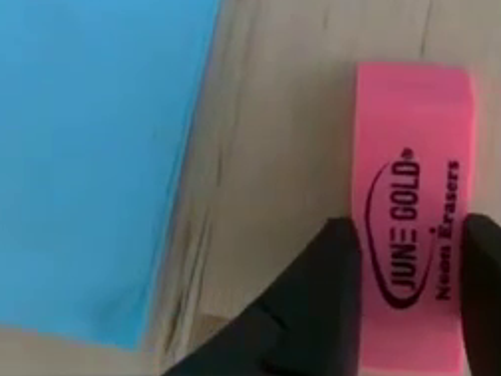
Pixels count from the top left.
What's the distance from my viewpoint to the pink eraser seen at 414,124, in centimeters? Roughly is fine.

About 9 cm.

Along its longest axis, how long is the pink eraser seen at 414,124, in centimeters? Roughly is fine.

About 4 cm.

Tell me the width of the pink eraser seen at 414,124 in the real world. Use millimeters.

About 15 mm.

